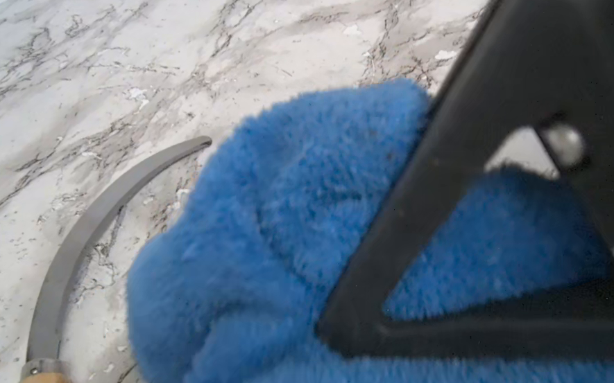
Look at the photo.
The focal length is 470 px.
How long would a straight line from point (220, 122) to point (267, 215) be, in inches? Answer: About 9.8 in.
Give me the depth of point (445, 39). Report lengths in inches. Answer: It's 14.3 in away.
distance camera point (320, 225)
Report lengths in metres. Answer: 0.087 m or so.
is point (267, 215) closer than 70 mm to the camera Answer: no
